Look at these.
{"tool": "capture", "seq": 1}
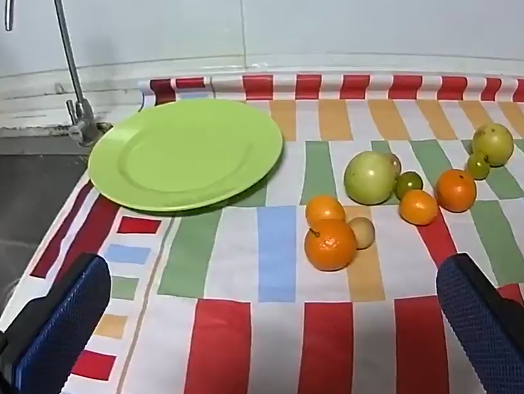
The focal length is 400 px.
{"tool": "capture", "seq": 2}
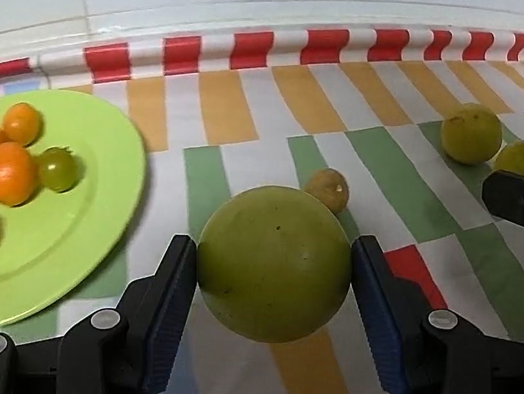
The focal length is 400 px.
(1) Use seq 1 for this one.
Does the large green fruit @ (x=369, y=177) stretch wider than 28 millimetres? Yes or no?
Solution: yes
